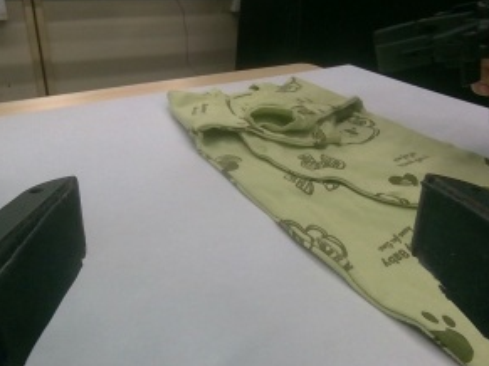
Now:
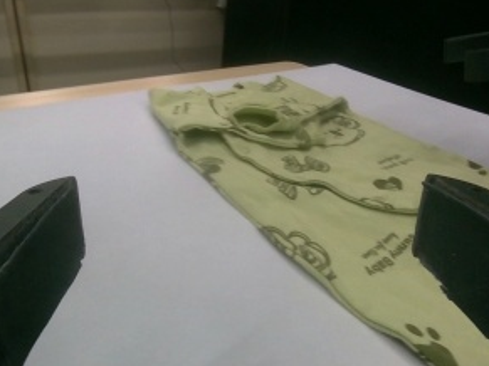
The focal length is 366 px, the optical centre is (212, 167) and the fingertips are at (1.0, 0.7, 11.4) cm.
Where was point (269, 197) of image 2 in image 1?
[287, 192]
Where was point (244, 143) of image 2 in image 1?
[261, 142]
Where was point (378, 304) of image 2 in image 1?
[395, 293]
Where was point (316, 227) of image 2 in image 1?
[333, 221]
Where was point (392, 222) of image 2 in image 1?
[407, 216]
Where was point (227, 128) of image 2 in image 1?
[244, 127]
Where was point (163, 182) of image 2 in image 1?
[183, 179]
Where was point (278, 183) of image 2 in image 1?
[295, 180]
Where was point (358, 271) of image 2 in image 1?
[375, 262]
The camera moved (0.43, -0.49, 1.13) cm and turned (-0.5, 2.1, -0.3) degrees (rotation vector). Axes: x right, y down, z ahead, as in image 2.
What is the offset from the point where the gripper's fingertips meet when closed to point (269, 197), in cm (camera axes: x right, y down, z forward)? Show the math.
Same point in image 1: (287, 192)
Lens distortion: small
Corrected for the turn = (287, 192) rotated by (0.5, -2.1, 0.3) degrees = (273, 189)
Shift in y = 189 - 197 = -8 px, too small to triangulate
Depth ~ 26.7 cm
Right of the camera = (x - centre x) * depth / focal length = (269 - 212) * 26.7 / 366 = 4.2 cm
Down from the camera = (y - centre y) * depth / focal length = (197 - 167) * 26.7 / 366 = 2.2 cm
From the fingertips = (right, down, depth) - fingertips = (4.2, 2.2, 26.7) - (1.0, 0.7, 11.4) = (3.2, 1.5, 15.3) cm
If I closed now, would that point be between the fingertips? no
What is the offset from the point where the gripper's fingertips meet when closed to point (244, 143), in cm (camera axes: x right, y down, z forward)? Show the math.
Same point in image 1: (261, 142)
Lens distortion: small
Corrected for the turn = (261, 142) rotated by (0.5, -2.1, 0.3) degrees = (248, 139)
Shift in x = 248 - 244 = 4 px, too small to triangulate
Depth ~ 33.8 cm
Right of the camera = (x - centre x) * depth / focal length = (244 - 212) * 33.8 / 366 = 3.0 cm
Down from the camera = (y - centre y) * depth / focal length = (143 - 167) * 33.8 / 366 = -2.2 cm
From the fingertips = (right, down, depth) - fingertips = (3.0, -2.2, 33.8) - (1.0, 0.7, 11.4) = (2.0, -2.9, 22.4) cm
If I closed now, would that point be between the fingertips? no
